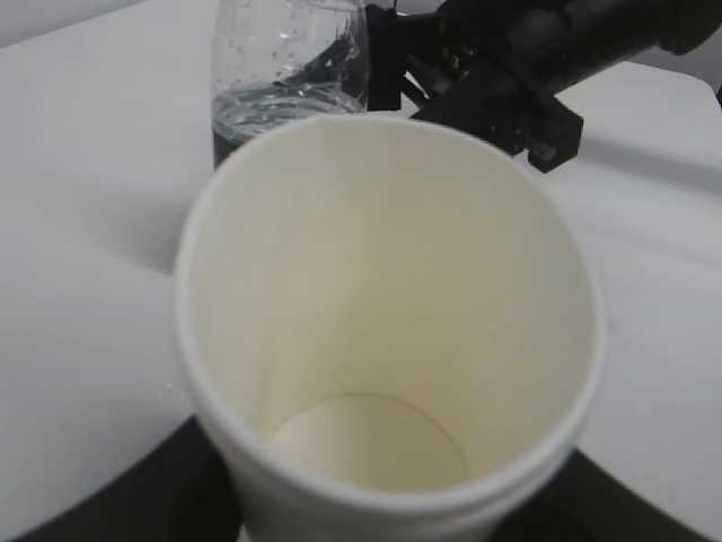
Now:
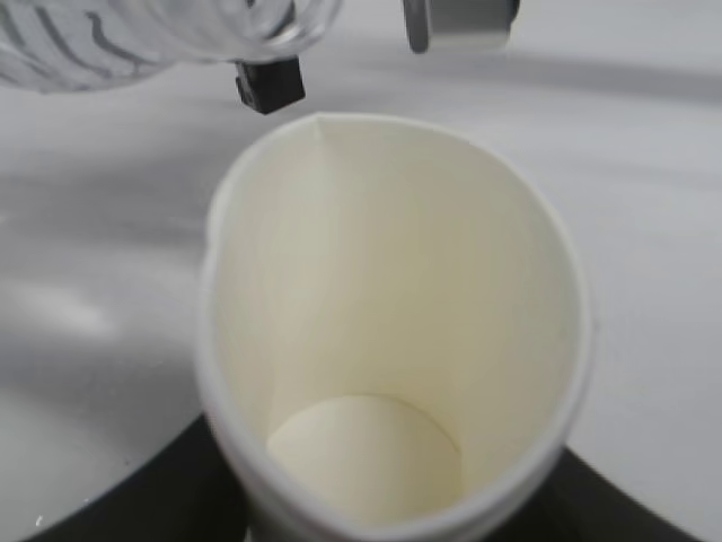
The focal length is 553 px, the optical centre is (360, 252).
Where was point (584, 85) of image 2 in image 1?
[578, 155]
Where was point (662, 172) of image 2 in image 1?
[626, 232]
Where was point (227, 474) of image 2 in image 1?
on the gripper
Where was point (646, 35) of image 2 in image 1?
[639, 122]
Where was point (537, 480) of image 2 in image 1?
on the gripper
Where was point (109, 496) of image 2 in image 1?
on the gripper
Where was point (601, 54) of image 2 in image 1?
[597, 132]
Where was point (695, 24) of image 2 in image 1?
[683, 118]
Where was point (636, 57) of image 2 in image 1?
[626, 138]
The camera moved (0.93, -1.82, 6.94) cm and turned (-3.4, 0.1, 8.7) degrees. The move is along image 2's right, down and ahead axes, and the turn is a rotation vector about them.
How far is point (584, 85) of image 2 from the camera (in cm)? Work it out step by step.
Match in image 1: (578, 155)
Lens distortion: small
Without the rotation = (578, 155) rotated by (3.4, -0.1, -8.7) degrees = (560, 89)
Parallax in x = 560 - 584 = -24 px
Pixels from centre = 560 - 360 = 200 px
Depth = (focal length * move right - pixels from centre * move ahead) / parallax = (553 * 0.93 - 200 * 6.94) / (-24) = (514.29 - 1388) / (-24) = -873.71 / (-24) = 36.4 cm
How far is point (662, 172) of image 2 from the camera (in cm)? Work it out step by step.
Match in image 1: (626, 232)
Lens distortion: small
Without the rotation = (626, 232) rotated by (3.4, -0.1, -8.7) degrees = (618, 159)
Parallax in x = 618 - 662 = -44 px
Pixels from centre = 618 - 360 = 258 px
Depth = (focal length * move right - pixels from centre * move ahead) / parallax = (553 * 0.93 - 258 * 6.94) / (-44) = (514.29 - 1790.52) / (-44) = -1276.23 / (-44) = 29.0 cm
